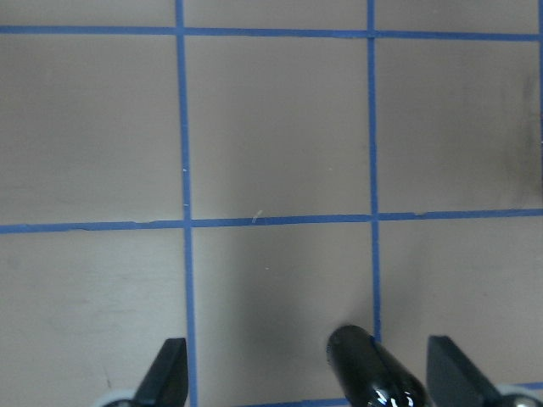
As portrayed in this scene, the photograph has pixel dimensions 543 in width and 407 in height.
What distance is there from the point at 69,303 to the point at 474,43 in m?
0.620

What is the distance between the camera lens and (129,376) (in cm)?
48.8

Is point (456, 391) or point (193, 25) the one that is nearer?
point (456, 391)

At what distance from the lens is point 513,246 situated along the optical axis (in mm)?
534

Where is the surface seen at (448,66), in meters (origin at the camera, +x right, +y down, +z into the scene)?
(0.230, -0.182, 0.522)

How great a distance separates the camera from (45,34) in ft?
1.551

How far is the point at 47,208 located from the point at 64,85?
5.94 inches

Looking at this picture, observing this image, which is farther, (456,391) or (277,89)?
(277,89)

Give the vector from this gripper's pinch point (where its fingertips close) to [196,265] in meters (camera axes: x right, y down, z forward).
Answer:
(-0.111, 0.021, 0.333)

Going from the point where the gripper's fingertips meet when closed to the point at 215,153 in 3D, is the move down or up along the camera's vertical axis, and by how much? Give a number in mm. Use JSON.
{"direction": "up", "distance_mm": 120}

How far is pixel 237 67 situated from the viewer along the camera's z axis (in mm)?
495

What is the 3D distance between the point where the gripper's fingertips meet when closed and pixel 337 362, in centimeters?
31.7

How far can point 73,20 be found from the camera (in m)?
0.476

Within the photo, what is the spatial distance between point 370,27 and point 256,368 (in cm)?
46.5

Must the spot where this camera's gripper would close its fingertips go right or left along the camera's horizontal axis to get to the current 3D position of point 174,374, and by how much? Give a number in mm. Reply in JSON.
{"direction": "left", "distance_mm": 45}

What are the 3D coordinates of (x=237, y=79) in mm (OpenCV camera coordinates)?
(-48, -156, 495)

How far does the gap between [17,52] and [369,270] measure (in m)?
0.514

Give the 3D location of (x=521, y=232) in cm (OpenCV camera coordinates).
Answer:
(33.6, 4.1, 53.5)

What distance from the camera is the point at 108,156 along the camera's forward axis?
0.482 metres

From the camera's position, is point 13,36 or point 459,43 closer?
point 13,36

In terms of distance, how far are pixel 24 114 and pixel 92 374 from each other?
32.9cm

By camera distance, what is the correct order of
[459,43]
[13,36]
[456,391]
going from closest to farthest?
[456,391]
[13,36]
[459,43]

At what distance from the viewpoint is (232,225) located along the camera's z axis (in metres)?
0.497

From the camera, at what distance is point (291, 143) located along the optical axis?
503 millimetres

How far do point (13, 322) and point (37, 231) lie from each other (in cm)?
11.4

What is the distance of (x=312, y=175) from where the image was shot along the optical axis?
0.506m

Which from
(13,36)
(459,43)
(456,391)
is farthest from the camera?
(459,43)
